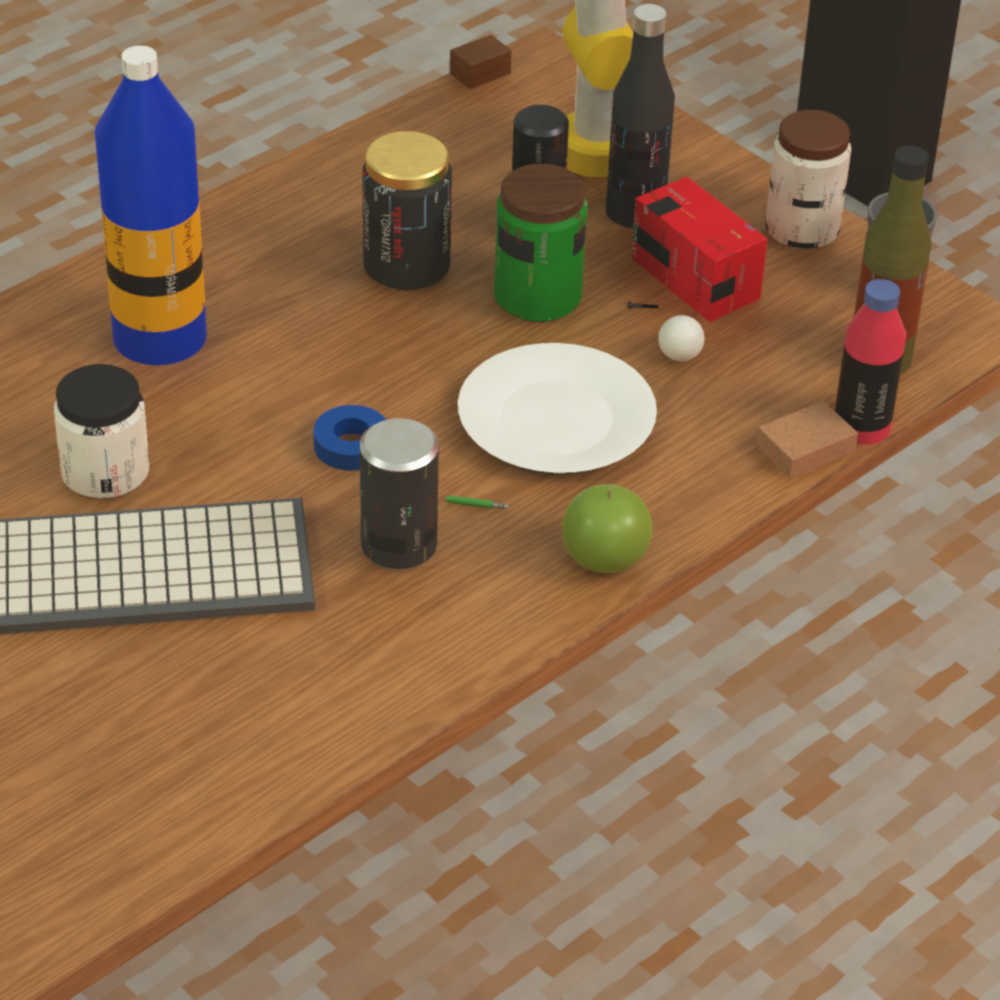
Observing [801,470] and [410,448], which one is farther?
[801,470]

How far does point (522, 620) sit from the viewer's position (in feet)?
7.548

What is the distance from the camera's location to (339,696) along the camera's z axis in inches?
87.81

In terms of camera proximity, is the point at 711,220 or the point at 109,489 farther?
the point at 711,220

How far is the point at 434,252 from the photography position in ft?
8.532

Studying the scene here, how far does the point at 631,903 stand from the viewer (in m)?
3.110

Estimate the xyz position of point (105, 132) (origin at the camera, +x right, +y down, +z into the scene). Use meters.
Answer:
(-0.345, -0.321, 2.386)

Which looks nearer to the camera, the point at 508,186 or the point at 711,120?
the point at 508,186

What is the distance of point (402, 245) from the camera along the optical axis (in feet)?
8.474

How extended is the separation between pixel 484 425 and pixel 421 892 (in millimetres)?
831

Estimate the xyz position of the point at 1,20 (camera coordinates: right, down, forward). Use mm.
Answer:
(-807, -776, 4420)

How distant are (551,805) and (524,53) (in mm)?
886

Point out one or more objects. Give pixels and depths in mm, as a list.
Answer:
- ball [681, 338]: 2529 mm
- plug [474, 502]: 2399 mm

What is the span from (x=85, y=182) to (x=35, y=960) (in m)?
2.249

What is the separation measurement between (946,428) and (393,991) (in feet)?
3.974

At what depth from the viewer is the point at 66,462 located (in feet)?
7.804

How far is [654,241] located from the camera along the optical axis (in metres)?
2.625

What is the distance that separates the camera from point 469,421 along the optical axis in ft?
8.081
